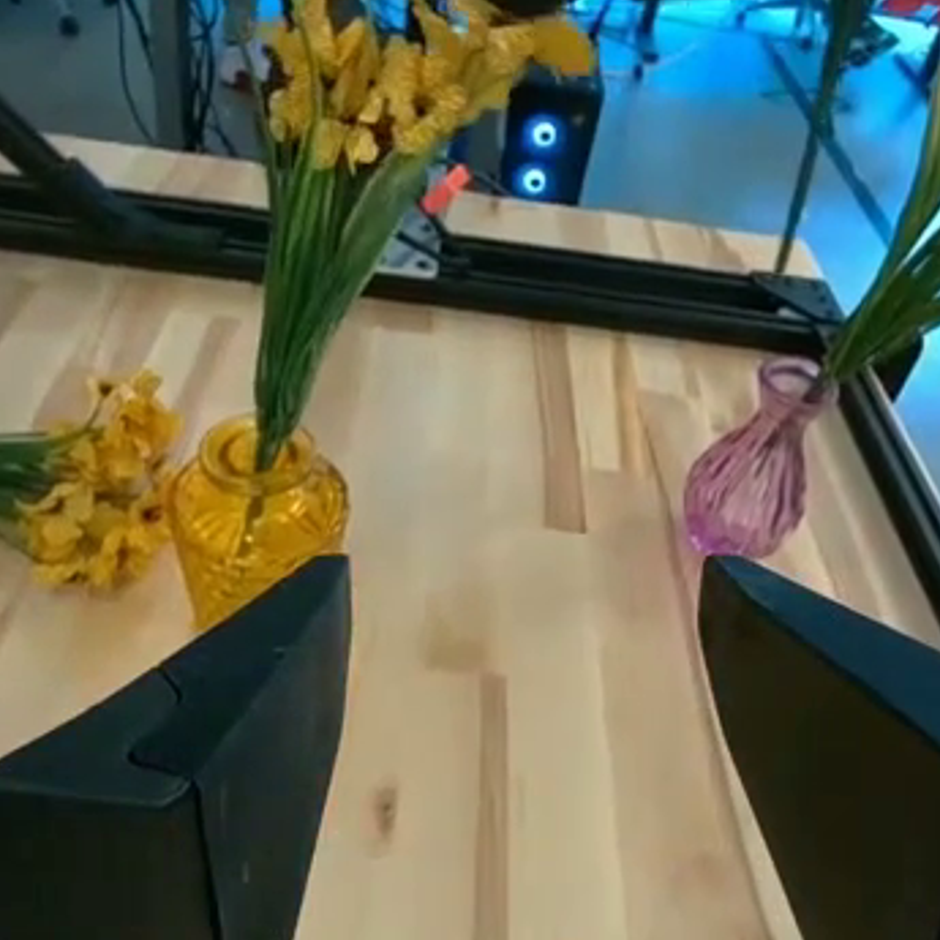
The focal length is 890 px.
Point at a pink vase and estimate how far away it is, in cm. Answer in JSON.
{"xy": [750, 470], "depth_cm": 43.1}
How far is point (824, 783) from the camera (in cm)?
8.0
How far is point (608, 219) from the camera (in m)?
0.743
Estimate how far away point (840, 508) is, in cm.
51.7
